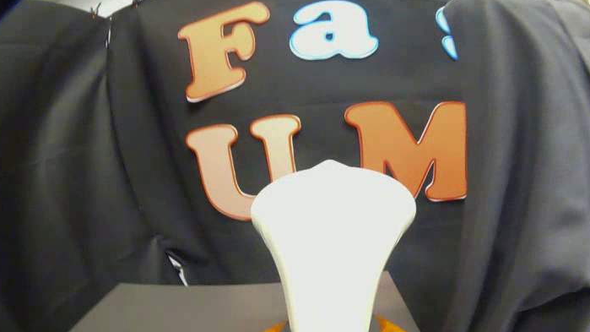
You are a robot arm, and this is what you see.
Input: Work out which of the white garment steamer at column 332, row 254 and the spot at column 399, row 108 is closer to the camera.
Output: The white garment steamer at column 332, row 254.
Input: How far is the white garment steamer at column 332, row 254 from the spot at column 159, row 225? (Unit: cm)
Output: Approx. 87.0 cm.
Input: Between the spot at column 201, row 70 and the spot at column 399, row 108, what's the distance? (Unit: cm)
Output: Approx. 58.3 cm.
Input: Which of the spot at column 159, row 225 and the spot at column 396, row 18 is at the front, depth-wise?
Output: The spot at column 396, row 18.
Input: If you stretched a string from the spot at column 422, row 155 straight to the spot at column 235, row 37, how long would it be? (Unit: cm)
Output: Approx. 67.0 cm.
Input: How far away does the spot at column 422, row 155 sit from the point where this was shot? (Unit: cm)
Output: Approx. 68.2 cm.
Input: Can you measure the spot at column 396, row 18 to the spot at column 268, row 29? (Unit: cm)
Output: Approx. 37.0 cm.
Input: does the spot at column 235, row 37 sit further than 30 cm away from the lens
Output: Yes.
